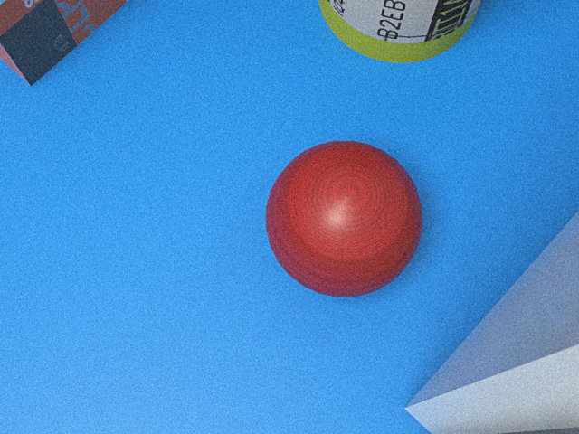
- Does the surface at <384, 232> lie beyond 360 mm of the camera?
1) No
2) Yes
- 1
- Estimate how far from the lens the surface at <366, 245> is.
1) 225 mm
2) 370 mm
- 1
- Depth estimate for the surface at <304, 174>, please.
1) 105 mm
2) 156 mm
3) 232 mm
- 3
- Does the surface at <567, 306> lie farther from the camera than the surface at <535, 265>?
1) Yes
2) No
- 2
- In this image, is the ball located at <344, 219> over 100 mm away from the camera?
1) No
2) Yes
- 2
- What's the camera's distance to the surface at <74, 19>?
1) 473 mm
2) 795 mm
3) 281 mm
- 3
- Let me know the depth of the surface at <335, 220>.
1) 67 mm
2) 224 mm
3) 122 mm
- 2
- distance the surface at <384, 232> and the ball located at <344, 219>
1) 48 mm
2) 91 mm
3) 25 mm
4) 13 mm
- 4
